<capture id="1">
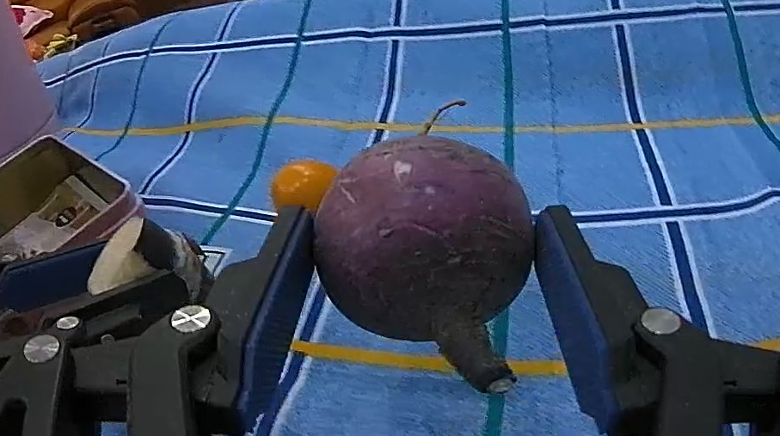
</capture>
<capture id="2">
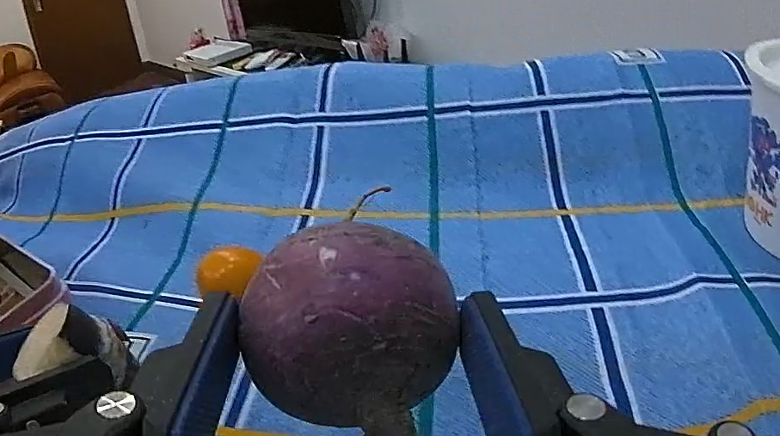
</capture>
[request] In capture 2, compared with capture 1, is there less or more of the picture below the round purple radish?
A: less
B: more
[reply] A
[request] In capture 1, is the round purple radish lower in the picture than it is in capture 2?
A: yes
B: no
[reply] B
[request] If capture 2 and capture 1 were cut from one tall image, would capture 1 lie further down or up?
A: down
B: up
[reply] A
